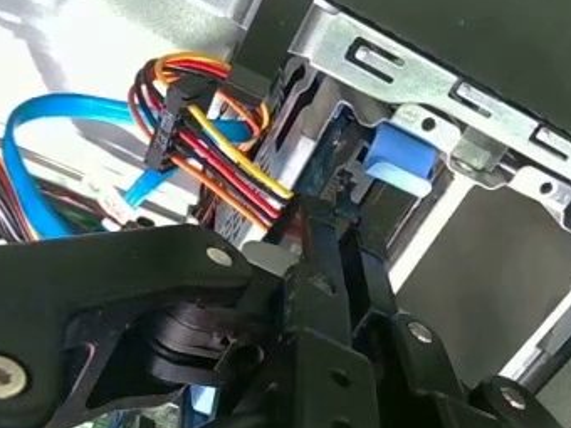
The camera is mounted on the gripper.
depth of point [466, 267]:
0.263 metres
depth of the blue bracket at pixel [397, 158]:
0.163 metres
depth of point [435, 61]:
0.141 metres
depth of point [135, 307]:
0.094 metres
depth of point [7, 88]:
0.310 metres
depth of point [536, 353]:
0.180 metres
